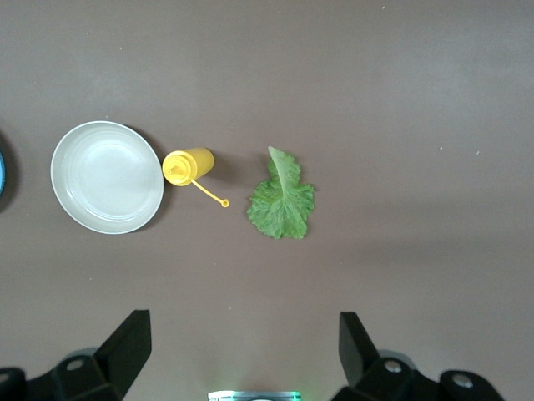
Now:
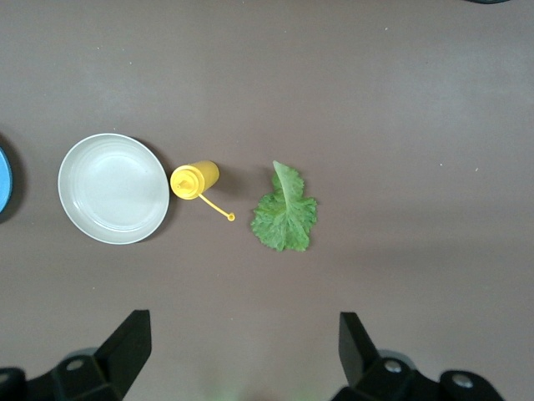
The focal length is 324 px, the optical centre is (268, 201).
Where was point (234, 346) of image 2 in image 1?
[233, 335]
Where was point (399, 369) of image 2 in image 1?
on the gripper
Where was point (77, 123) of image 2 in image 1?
[68, 111]
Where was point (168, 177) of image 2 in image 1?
[161, 164]
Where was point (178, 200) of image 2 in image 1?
[173, 187]
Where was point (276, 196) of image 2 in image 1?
[272, 183]
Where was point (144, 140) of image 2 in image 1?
[137, 128]
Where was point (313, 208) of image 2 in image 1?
[310, 195]
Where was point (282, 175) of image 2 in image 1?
[278, 160]
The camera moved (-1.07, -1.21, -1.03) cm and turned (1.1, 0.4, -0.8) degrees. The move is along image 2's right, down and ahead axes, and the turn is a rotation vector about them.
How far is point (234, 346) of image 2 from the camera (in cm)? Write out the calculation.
Same point in image 1: (233, 335)
Lens distortion: small
Corrected for the turn = (233, 335) rotated by (-1.1, -0.4, 0.8) degrees = (228, 342)
Parallax in x = 228 − 234 = -6 px, too small to triangulate
Estimated depth ≈ 65.0 cm
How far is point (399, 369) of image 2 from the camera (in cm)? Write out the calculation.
Same point in image 1: it moves with the camera, so can't triangulate
Estimated depth ≈ 10.1 cm
